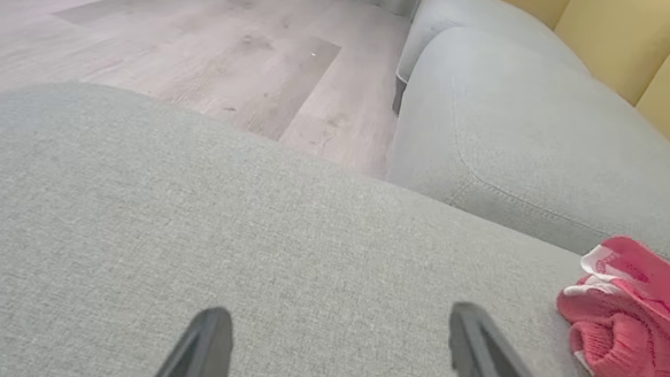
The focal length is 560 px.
Is it the spot at pixel x=623, y=307 or the spot at pixel x=536, y=176 that's closer to the camera?
A. the spot at pixel x=623, y=307 B. the spot at pixel x=536, y=176
Answer: A
Where along the depth axis is the spot at pixel x=230, y=54, counting from the camera?
A. 90.3cm B. 187.4cm
Answer: B
Which object has the greater depth, the spot at pixel x=499, y=83 or the spot at pixel x=586, y=293?
A. the spot at pixel x=499, y=83 B. the spot at pixel x=586, y=293
Answer: A
Give the 3D distance separating the spot at pixel x=586, y=293 and the spot at pixel x=536, y=176.
A. 22.9cm B. 40.9cm
Answer: B
How far from the camera would you say the spot at pixel x=275, y=239 is?
A. 65.7cm B. 32.5cm
Answer: B
I want to know how far the spot at pixel x=301, y=29 is from the camera.
A. 81.7cm B. 249.7cm C. 142.8cm
Answer: B
